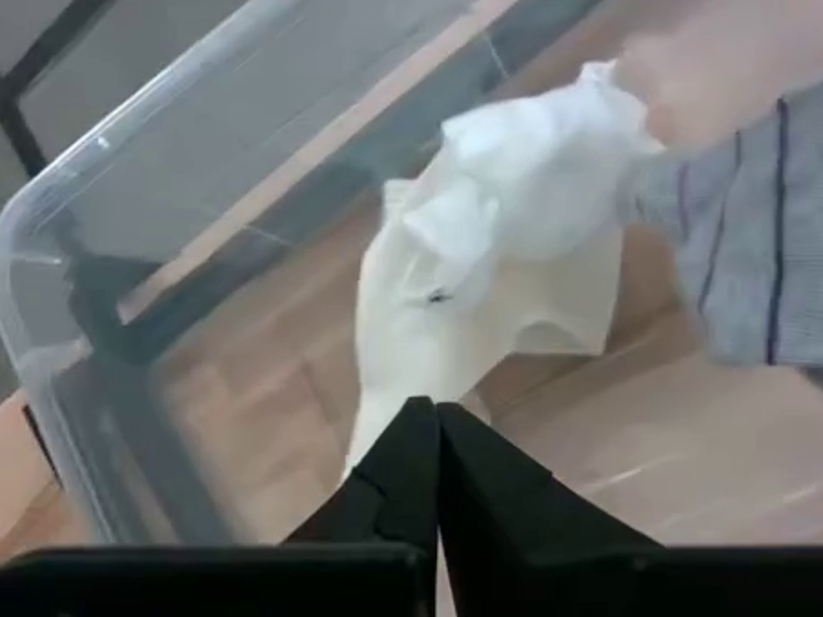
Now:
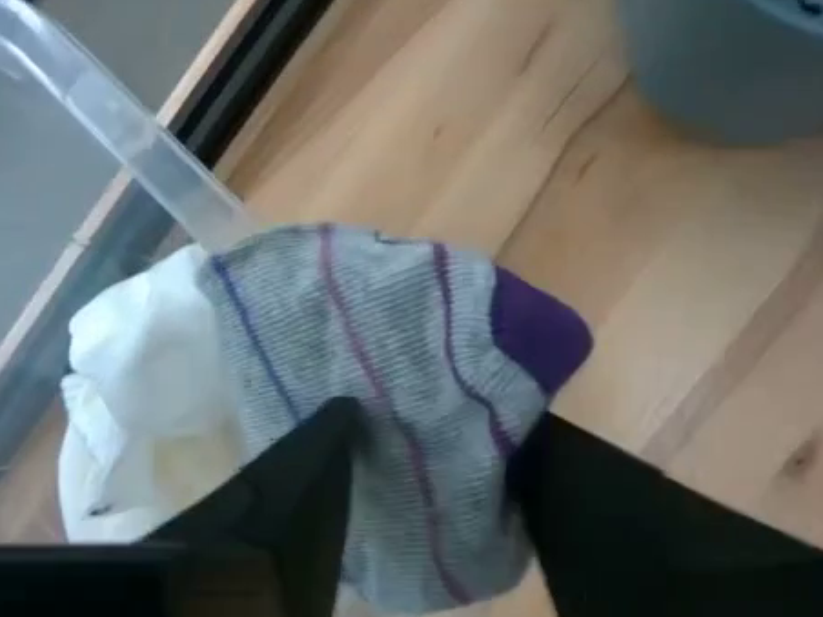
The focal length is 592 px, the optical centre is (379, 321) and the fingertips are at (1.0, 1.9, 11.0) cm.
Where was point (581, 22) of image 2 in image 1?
out of view
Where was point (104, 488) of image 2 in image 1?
[459, 278]
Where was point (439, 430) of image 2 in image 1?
out of view
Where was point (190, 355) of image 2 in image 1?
[590, 177]
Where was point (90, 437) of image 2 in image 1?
[426, 234]
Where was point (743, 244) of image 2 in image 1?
out of view
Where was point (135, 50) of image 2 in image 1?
out of view
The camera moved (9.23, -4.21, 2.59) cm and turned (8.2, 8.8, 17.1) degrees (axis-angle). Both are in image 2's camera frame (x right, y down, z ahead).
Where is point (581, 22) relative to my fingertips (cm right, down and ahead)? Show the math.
In image 1: out of view, so can't triangulate
Depth by eye ≈ 25.0 cm
Right of the camera ≈ 8.6 cm
Down from the camera ≈ -12.8 cm
From the fingertips = (right, down, depth) - fingertips = (8.6, -12.8, 25.0) - (1.0, 1.9, 11.0) = (7.6, -14.7, 14.0) cm
Between the fingers? no
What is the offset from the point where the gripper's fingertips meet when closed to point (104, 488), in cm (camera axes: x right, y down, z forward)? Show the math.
In image 1: (459, 278)
Lens distortion: small
Corrected for the turn = (459, 278) rotated by (-8.2, -8.8, -17.1) degrees = (365, 354)
Parallax in x = 365 - 104 = 261 px
Pixels from centre = 365 - 379 = -14 px
Depth = (focal length · move right - pixels from centre · move ahead) / parallax = (592 · 9.23 - (-14) · 2.59) / 261 = (5464.16 - (-36.26)) / 261 = 5500.42 / 261 = 21.1 cm
Right of the camera = (x - centre x) · depth / focal length = (104 - 379) · 21.1 / 592 = -9.8 cm
Down from the camera = (y - centre y) · depth / focal length = (488 - 321) · 21.1 / 592 = 6.0 cm
From the fingertips = (right, down, depth) - fingertips = (-9.8, 6.0, 21.1) - (1.0, 1.9, 11.0) = (-10.8, 4.1, 10.1) cm
Between the fingers? no
